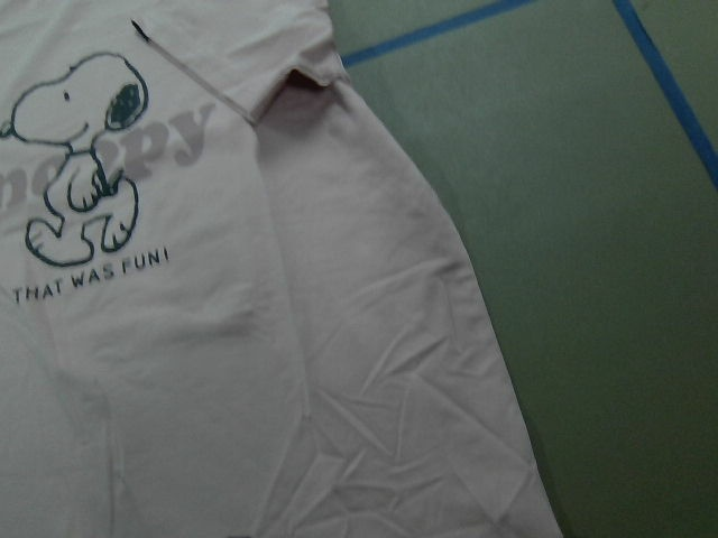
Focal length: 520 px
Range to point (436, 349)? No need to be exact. The camera is 30 cm from point (436, 349).
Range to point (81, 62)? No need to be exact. The camera is 40 cm from point (81, 62).
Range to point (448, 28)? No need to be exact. The camera is 35 cm from point (448, 28).
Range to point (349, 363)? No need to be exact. The camera is 30 cm from point (349, 363).
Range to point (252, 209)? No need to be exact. The camera is 34 cm from point (252, 209).
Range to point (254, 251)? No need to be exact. The camera is 33 cm from point (254, 251).
